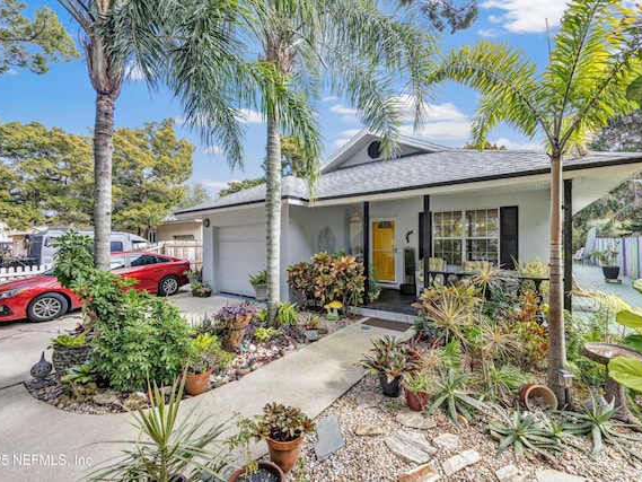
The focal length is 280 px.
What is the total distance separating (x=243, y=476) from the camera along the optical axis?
2.10 meters

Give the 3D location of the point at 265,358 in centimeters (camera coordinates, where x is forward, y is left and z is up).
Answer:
(460, 89, -191)

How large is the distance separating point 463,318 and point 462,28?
6.04 meters

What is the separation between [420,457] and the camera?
2446mm

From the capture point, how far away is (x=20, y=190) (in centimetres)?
1426

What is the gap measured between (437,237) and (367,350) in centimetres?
466

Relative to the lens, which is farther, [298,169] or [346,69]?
[298,169]

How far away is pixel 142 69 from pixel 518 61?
4.67m

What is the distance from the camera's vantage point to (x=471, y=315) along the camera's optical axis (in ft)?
13.0

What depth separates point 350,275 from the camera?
267 inches

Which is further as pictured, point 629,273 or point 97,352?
point 629,273

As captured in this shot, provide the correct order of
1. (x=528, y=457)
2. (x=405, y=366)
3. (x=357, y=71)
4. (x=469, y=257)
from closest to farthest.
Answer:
(x=528, y=457), (x=405, y=366), (x=357, y=71), (x=469, y=257)

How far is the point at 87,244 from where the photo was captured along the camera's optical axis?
12.6 ft

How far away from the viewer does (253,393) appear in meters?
3.58

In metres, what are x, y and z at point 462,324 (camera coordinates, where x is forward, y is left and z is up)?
(3.95, -2.02, -1.19)

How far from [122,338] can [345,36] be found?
616 centimetres

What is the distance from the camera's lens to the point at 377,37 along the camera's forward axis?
202 inches

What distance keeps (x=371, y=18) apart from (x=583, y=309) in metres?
6.70

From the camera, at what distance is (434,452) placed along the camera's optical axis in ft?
8.20

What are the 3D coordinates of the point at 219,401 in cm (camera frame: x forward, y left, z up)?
(343, 122, -194)

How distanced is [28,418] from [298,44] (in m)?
7.01

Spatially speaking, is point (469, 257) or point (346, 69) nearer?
point (346, 69)

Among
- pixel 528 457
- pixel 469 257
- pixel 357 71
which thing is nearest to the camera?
pixel 528 457
